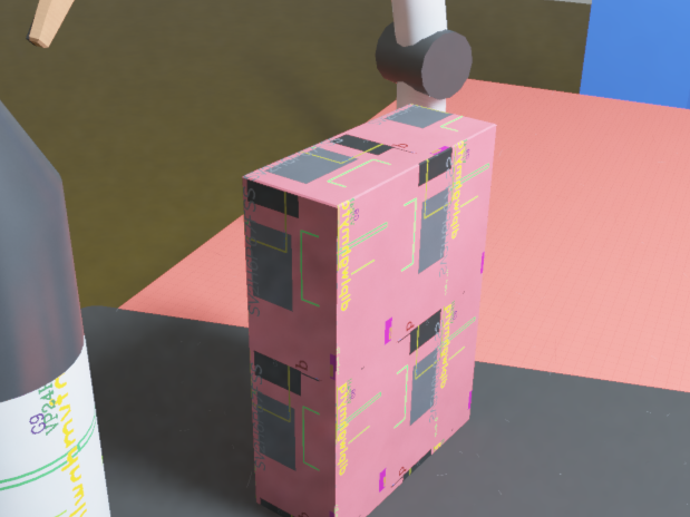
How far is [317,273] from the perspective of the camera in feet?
1.495

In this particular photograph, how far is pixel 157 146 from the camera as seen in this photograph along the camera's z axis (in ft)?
9.357

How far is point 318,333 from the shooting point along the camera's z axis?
47.1 cm

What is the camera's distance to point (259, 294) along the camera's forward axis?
488mm

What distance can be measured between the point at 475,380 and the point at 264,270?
0.255 metres

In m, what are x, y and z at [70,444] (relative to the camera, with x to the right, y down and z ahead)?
(-0.124, 0.084, 0.422)

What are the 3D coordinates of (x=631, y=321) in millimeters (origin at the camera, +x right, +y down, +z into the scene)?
(233, 51, 754)

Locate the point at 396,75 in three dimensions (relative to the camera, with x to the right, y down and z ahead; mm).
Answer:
(41, -148, 755)

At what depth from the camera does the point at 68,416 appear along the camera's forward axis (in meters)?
0.417

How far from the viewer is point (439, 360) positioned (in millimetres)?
569

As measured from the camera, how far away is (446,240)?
20.85 inches

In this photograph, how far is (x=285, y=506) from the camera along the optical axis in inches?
21.35

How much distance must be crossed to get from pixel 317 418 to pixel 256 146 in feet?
7.939

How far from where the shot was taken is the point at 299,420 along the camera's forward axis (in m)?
0.506

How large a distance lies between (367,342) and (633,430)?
0.239 m
